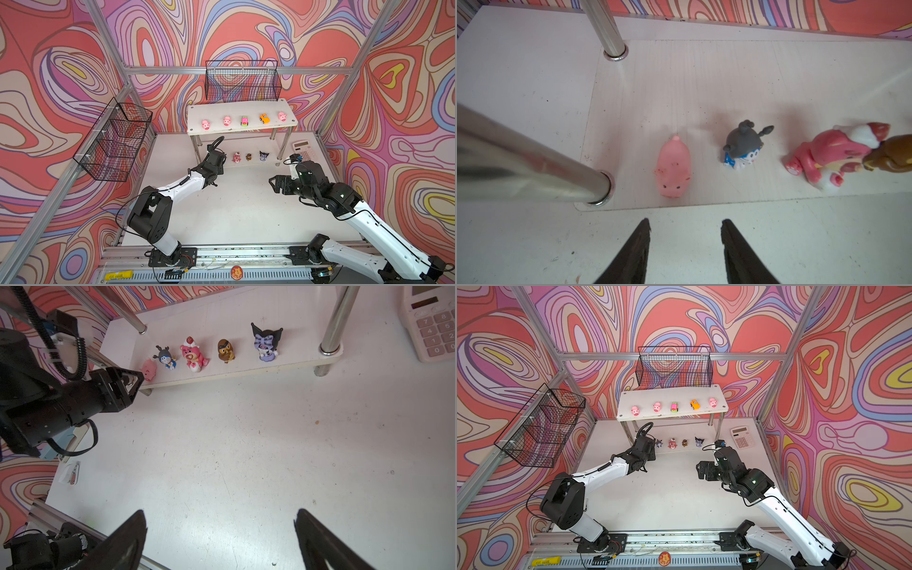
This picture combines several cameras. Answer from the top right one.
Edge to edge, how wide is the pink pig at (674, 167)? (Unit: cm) Around 3.0 cm across.
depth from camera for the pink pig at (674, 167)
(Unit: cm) That's 13.4 cm.
